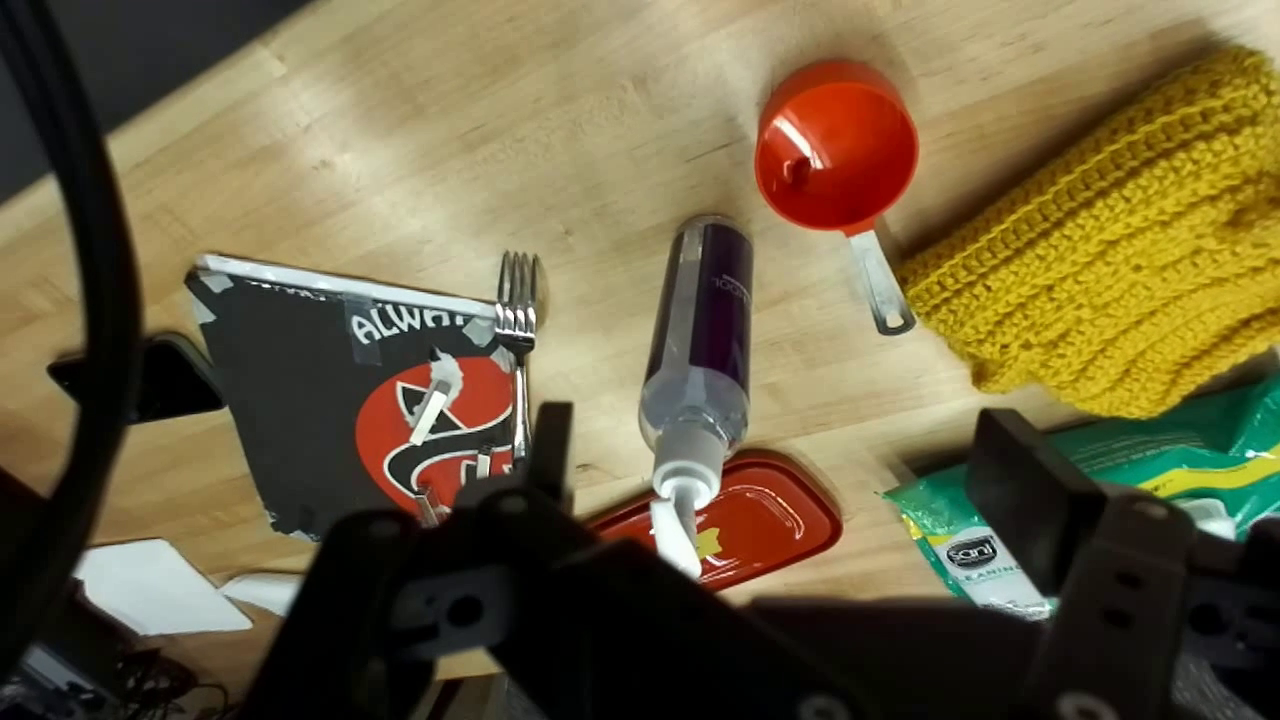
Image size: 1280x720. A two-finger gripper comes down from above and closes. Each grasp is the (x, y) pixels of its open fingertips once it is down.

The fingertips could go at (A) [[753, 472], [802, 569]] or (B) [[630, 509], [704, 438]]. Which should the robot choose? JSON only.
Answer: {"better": "B", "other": "misses"}

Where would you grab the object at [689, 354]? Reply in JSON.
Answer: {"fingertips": [[622, 512], [748, 454]]}

